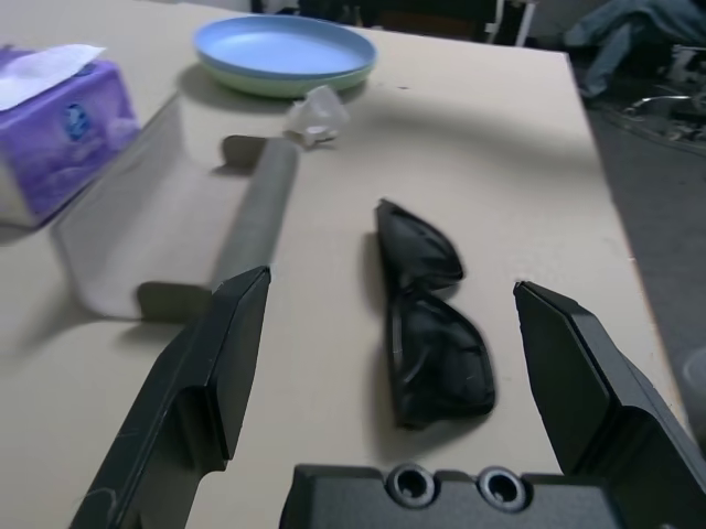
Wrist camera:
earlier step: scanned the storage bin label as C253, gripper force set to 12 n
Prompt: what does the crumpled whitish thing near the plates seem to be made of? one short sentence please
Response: it looks like thin paper or plastic.

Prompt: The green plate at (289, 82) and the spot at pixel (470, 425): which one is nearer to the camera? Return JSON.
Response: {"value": "spot at pixel (470, 425)"}

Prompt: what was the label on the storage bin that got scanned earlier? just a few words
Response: it was C253

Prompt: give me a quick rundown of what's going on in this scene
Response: a dark gripper is reaching over a pale table with a pair of black sunglasses between its jaws. further back there's an open grey case, a purple tissue pack, a crumpled whitish scrap and some stacked dishes. a grey floor and some clutter show past the table's edge.

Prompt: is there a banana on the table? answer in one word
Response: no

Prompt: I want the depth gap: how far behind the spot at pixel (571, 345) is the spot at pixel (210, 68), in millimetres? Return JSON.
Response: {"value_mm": 336}

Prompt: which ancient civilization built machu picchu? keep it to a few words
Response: the inca

